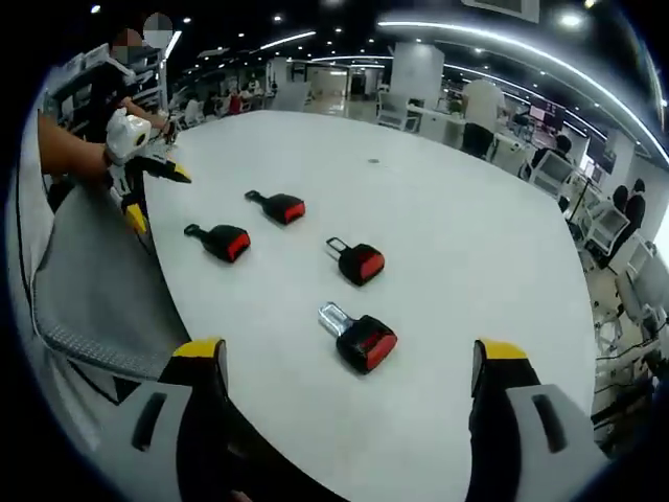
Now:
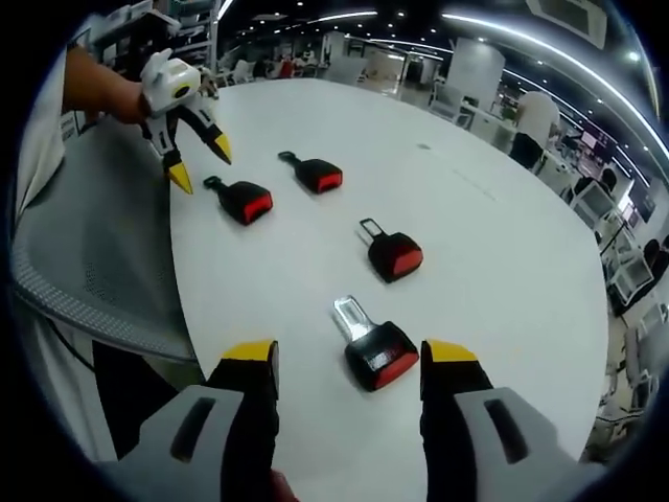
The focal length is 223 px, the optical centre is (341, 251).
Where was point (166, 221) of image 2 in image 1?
[158, 270]
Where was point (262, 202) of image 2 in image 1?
[241, 240]
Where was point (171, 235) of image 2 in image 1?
[167, 282]
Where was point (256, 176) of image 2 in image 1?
[229, 218]
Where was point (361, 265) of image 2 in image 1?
[333, 276]
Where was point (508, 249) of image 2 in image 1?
[465, 235]
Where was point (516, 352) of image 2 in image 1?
[490, 320]
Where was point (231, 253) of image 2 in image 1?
[224, 288]
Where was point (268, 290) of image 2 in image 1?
[262, 311]
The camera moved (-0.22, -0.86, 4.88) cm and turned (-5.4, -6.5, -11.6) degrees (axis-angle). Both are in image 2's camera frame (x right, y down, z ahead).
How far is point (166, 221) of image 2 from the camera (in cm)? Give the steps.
Match in image 1: (158, 270)
Lens distortion: too large to triangulate
Depth ≈ 26.2 cm
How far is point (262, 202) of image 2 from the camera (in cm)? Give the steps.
Match in image 1: (241, 240)
Lens distortion: too large to triangulate
Depth ≈ 27.9 cm
